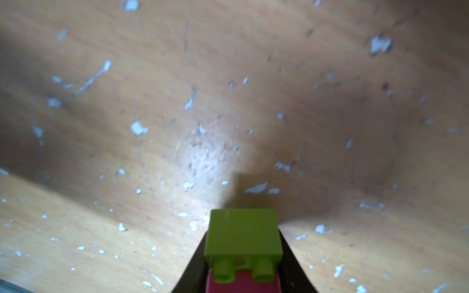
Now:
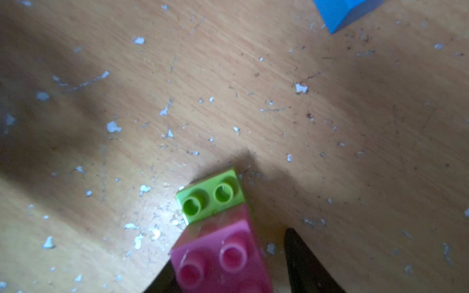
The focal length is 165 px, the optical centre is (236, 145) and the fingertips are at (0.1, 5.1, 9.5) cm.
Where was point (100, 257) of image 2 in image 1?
[165, 236]
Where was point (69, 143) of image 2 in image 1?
[103, 149]
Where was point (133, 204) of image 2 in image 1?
[181, 198]
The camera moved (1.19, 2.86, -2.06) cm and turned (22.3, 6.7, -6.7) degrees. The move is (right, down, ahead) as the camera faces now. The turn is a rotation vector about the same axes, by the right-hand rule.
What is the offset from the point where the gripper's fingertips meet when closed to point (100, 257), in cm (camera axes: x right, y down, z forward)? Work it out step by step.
Match in image 1: (165, 236)
Lens distortion: small
With the camera's turn undone = (165, 236) rotated by (-22.3, -6.7, 6.7) degrees = (85, 348)
Parallax in y = 348 − 257 = 91 px
Pixels from centre = 348 − 145 = 203 px
Depth = (focal length × move down − pixels from centre × move ahead) ÷ parallax = (165 × 2.86 − 203 × (-2.06)) ÷ 91 = (471.9 − (-418.18)) ÷ 91 = 890.08 ÷ 91 = 9.8 cm
Right of the camera ≈ -8.2 cm
Down from the camera ≈ 6.2 cm
From the fingertips = (right, down, depth) − fingertips = (-8.2, 6.2, 9.8) − (0.1, 5.1, 9.5) = (-8.3, 1.1, 0.3) cm
Would the fingertips close on that exact spot? no
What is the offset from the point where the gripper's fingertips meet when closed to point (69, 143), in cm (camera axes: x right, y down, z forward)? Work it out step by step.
Match in image 1: (103, 149)
Lens distortion: small
With the camera's turn undone = (103, 149) rotated by (-22.3, -6.7, 6.7) degrees = (52, 201)
Parallax in y = 201 − 143 = 58 px
Pixels from centre = 201 − 145 = 56 px
Depth = (focal length × move down − pixels from centre × move ahead) ÷ parallax = (165 × 2.86 − 56 × (-2.06)) ÷ 58 = (471.9 − (-115.36)) ÷ 58 = 587.26 ÷ 58 = 10.1 cm
Right of the camera = (x − centre x) × depth ÷ focal length = (69 − 236) × 10.1 ÷ 165 = -10.2 cm
Down from the camera = (y − centre y) × depth ÷ focal length = (143 − 145) × 10.1 ÷ 165 = -0.1 cm
From the fingertips = (right, down, depth) − fingertips = (-10.2, -0.1, 10.1) − (0.1, 5.1, 9.5) = (-10.3, -5.2, 0.6) cm
Would the fingertips close on that exact spot? no
